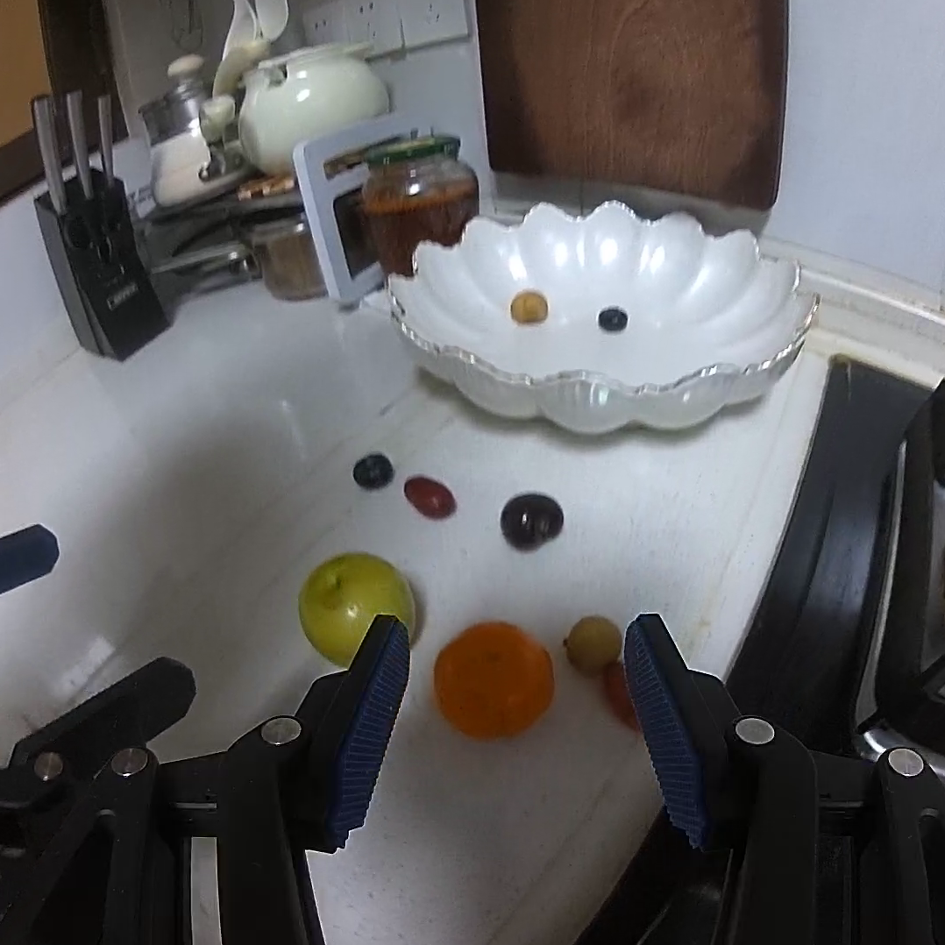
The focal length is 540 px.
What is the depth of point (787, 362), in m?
0.257
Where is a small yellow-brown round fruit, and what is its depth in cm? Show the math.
Position in the image: (593, 643)
Edge pixels: (569, 661), (616, 627)
Size in pixels = sqrt((616 - 569)^2 + (661 - 627)^2) = 58 px
Physical size ≈ 2.3 cm
Depth = focal length * physical size / size in pixels = 540 * 2.3 / 58 = 21.4 cm
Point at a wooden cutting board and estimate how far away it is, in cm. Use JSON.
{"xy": [647, 69], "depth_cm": 32.0}
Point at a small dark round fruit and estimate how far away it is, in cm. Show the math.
Position in the image: (530, 521)
Edge pixels: (503, 535), (558, 503)
Size in pixels = sqrt((558 - 503)^2 + (535 - 503)^2) = 64 px
Physical size ≈ 2.9 cm
Depth = focal length * physical size / size in pixels = 540 * 2.9 / 64 = 24.5 cm
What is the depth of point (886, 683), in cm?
15.2
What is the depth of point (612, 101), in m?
0.354
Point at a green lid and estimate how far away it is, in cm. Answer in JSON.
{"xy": [432, 145], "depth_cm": 36.8}
